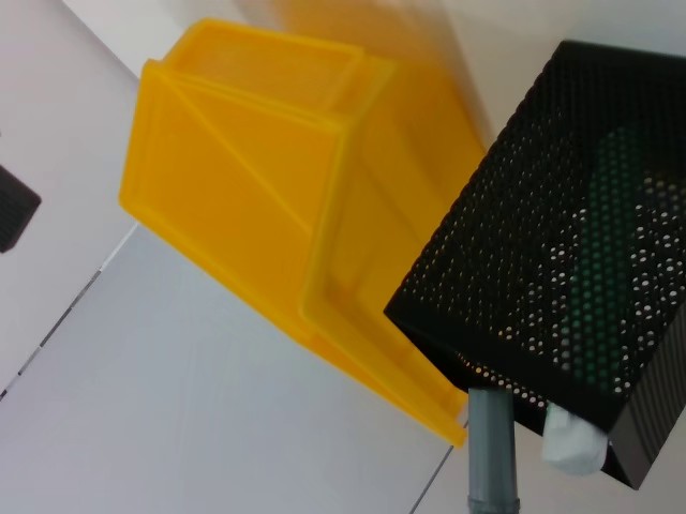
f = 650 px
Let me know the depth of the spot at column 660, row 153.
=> The depth is 18.2 centimeters.
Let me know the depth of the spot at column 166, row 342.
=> The depth is 57.7 centimeters.
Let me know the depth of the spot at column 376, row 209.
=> The depth is 25.8 centimeters.
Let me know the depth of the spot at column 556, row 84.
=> The depth is 21.1 centimeters.
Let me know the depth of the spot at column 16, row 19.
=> The depth is 53.7 centimeters.
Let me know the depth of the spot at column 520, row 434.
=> The depth is 41.1 centimeters.
